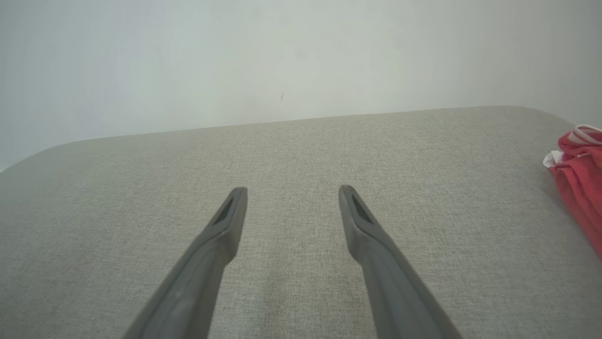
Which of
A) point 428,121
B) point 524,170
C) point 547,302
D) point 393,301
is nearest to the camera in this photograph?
point 393,301

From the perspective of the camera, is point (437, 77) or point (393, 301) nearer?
point (393, 301)

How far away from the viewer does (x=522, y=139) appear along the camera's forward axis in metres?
0.274

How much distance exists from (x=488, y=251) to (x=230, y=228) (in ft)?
0.601

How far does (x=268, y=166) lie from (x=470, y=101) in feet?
1.717

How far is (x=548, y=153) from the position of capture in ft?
0.805

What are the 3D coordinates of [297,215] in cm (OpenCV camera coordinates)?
(-0.3, 2.5, 20.7)

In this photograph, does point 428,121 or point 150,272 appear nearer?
point 150,272

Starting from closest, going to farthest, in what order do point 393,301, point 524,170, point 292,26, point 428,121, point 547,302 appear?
point 393,301 → point 547,302 → point 524,170 → point 428,121 → point 292,26

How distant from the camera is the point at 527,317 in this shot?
0.129m

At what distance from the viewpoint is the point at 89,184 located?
0.947 ft

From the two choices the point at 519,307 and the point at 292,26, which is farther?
the point at 292,26

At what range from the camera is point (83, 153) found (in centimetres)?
38.6

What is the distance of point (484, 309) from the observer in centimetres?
13.5

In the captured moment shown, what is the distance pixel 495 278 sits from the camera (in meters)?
0.147

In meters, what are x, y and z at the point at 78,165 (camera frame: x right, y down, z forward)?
(-0.344, -0.033, 0.342)

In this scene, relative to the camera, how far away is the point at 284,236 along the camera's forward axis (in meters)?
0.190

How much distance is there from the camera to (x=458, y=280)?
149 millimetres

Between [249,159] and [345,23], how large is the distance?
1.230 feet

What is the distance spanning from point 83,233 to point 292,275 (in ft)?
0.717

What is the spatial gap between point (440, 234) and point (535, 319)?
0.238ft

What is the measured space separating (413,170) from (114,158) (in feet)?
1.367

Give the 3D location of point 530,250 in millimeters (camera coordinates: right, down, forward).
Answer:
(167, 46, 158)
